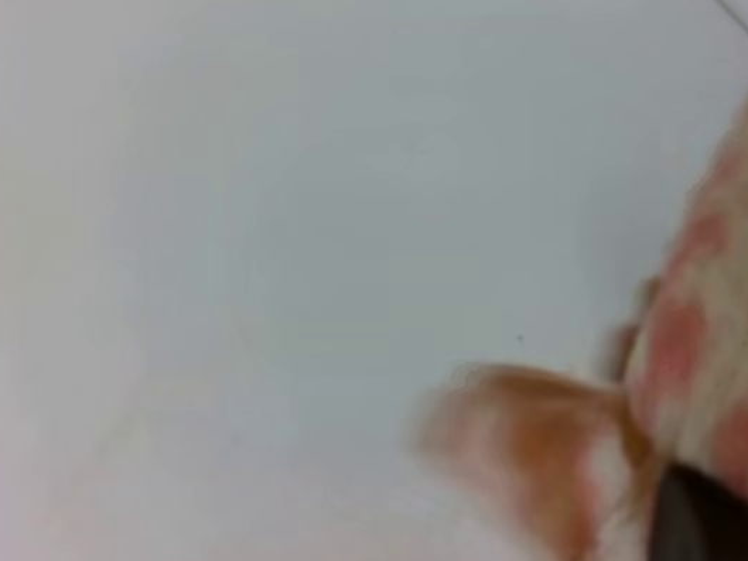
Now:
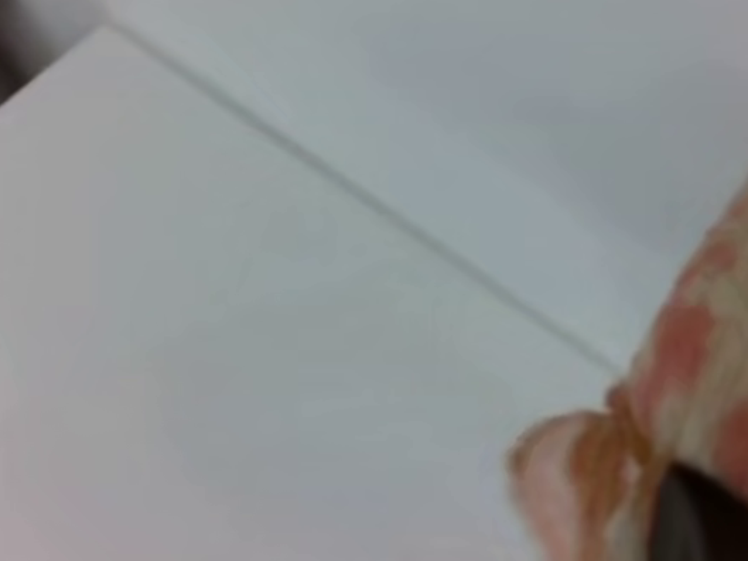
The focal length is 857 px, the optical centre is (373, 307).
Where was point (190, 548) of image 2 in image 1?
[271, 297]
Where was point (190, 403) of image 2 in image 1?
[301, 125]
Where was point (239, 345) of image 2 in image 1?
[374, 66]
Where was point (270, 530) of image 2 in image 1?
[369, 297]
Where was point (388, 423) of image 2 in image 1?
[542, 201]
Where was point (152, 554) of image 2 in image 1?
[226, 293]
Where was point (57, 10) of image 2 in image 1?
out of view
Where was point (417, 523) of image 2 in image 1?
[552, 330]
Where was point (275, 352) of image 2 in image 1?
[417, 83]
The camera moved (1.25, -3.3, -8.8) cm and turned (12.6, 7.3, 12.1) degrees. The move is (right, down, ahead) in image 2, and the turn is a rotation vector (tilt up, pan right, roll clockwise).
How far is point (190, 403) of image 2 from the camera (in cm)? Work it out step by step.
Match in image 1: (301, 125)
Lens distortion: small
With the camera's turn undone = (301, 125) rotated by (-12.6, -7.3, -12.1) degrees = (175, 344)
Disparity in y = 344 − 403 = -59 px
Pixels from centre = 344 − 307 = 37 px
Depth = (focal length × move down − pixels from centre × move ahead) ÷ disparity = (857 × (-3.3) − 37 × (-8.8)) ÷ (-59) = (-2828.1 − (-325.6)) ÷ (-59) = -2502.5 ÷ (-59) = 42.4 cm
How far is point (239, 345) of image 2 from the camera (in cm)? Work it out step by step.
Match in image 1: (374, 66)
Lens distortion: small
With the camera's turn undone = (374, 66) rotated by (-12.6, -7.3, -12.1) degrees = (237, 274)
Disparity in y = 274 − 345 = -71 px
Pixels from centre = 274 − 307 = -33 px
Depth = (focal length × move down − pixels from centre × move ahead) ÷ disparity = (857 × (-3.3) − (-33) × (-8.8)) ÷ (-71) = (-2828.1 − 290.4) ÷ (-71) = -3118.5 ÷ (-71) = 43.9 cm
